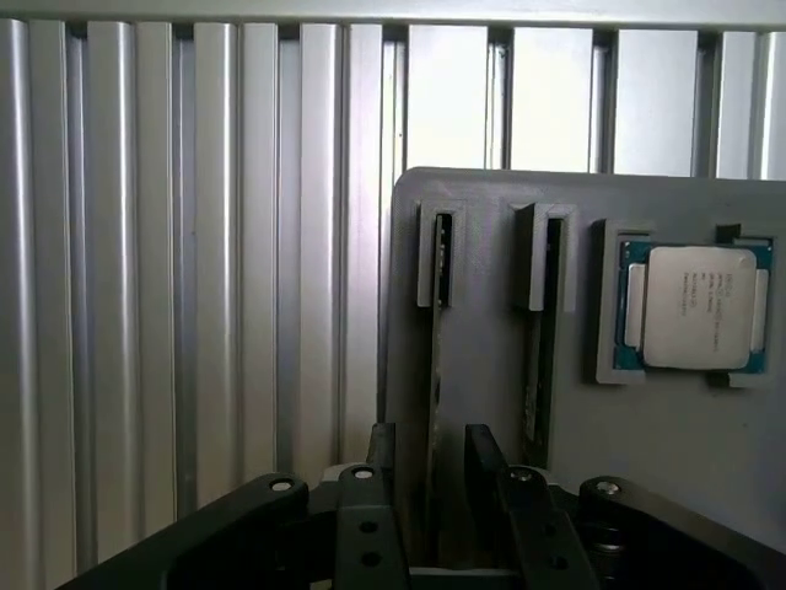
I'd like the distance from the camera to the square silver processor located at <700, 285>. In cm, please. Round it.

16 centimeters

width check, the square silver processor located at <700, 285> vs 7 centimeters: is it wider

No

